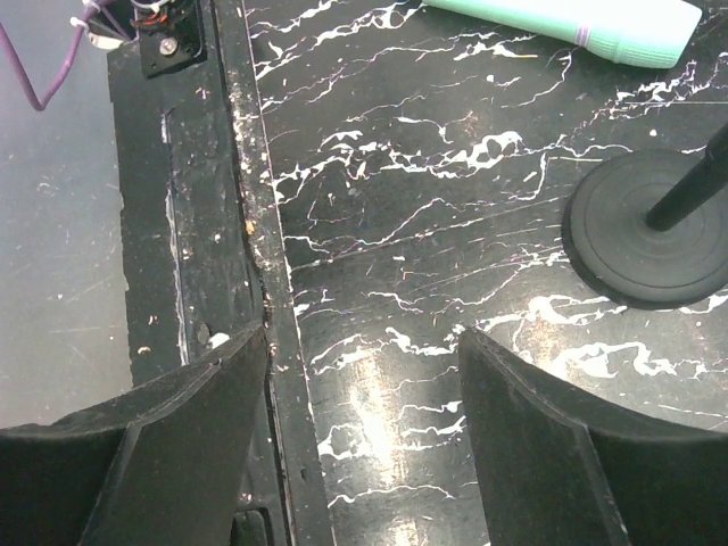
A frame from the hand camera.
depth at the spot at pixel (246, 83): 41.9 centimeters
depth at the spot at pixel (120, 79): 45.8 centimeters
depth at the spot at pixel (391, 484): 30.7 centimeters
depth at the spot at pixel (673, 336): 28.5 centimeters
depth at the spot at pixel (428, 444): 30.7 centimeters
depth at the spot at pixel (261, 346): 14.1 centimeters
